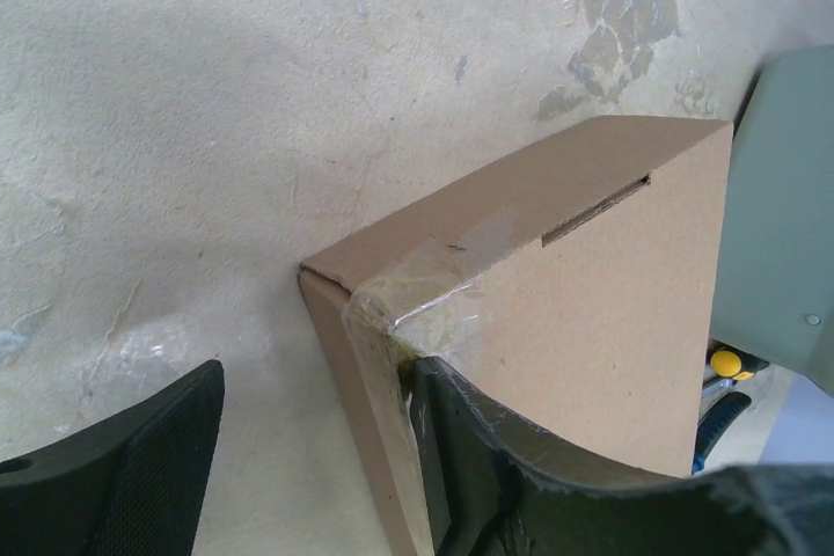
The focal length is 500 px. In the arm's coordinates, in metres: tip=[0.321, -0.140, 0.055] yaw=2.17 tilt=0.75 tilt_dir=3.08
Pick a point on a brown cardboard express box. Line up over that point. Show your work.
Brown cardboard express box: pixel (535, 277)
Where the gripper would land: (265, 317)
Error right in the image ≈ 0.070 m
Error up in the image ≈ 0.023 m
Image right, in the arm's axes = (cos(yaw), sin(yaw)) = (cos(2.17), sin(2.17)) = (-0.564, 0.826)
Image up, in the arm's axes = (-sin(yaw), cos(yaw)) = (-0.826, -0.564)
Move = error right · image right + error up · image up = 0.070 · (-0.564, 0.826) + 0.023 · (-0.826, -0.564) = (-0.058, 0.045) m
Target = tip + move = (0.321, -0.140) + (-0.058, 0.045) = (0.263, -0.095) m
Length of the move = √((-0.058)² + 0.045²) = 0.073 m
Lined up before moving (within 0.02 m)? 0.073 ≥ 0.02, so no
